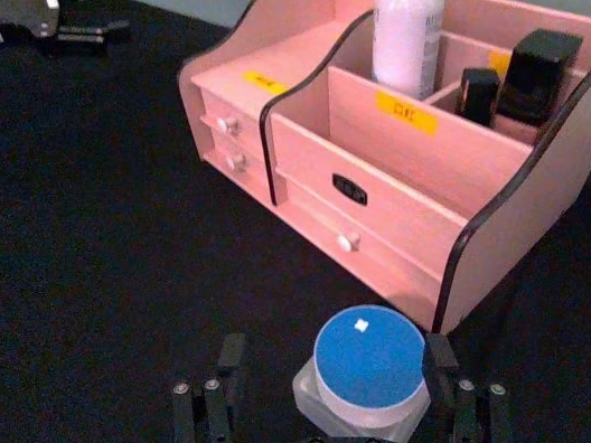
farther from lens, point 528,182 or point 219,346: Point 219,346
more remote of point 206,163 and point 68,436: Point 206,163
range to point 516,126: 24.8 cm
